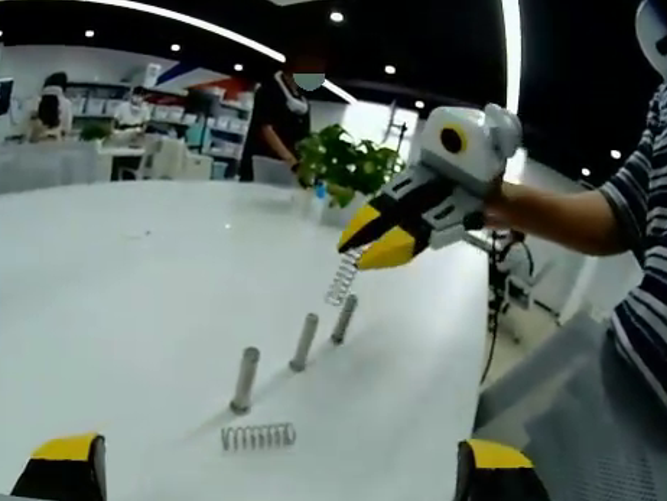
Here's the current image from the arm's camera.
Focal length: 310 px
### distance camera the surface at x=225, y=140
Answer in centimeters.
447.3 cm.

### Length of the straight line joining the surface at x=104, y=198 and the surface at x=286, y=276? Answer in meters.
0.610 m.

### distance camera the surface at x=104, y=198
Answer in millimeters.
667 mm.

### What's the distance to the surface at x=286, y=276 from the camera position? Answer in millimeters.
484 mm.

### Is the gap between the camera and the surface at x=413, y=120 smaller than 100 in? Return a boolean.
False

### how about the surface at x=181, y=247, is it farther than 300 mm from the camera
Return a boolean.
True

